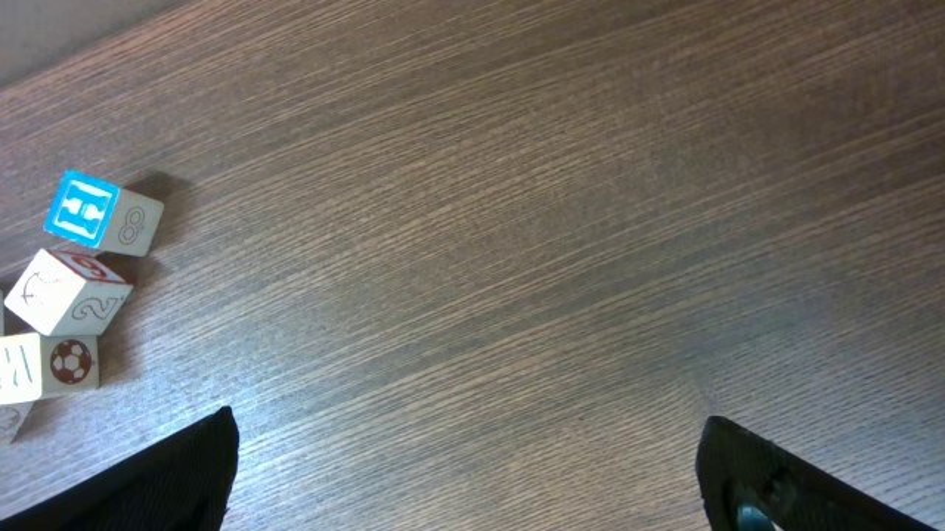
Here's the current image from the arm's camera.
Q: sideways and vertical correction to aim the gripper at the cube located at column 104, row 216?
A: Shift it 0.166 meters to the left and 0.002 meters up.
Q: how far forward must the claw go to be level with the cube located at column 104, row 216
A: 0.132 meters along the approach axis.
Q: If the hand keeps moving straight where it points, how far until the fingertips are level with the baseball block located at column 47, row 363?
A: Roughly 0.101 meters.
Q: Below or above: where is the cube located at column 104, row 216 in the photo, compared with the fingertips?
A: The cube located at column 104, row 216 appears above the fingertips in the photo.
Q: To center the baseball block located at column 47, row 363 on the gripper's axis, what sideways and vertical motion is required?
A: The in-plane displacement from the gripper axis to the baseball block located at column 47, row 363 amounts to 0.189 meters to the left and 0.058 meters down.
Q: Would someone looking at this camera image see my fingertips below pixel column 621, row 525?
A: No.
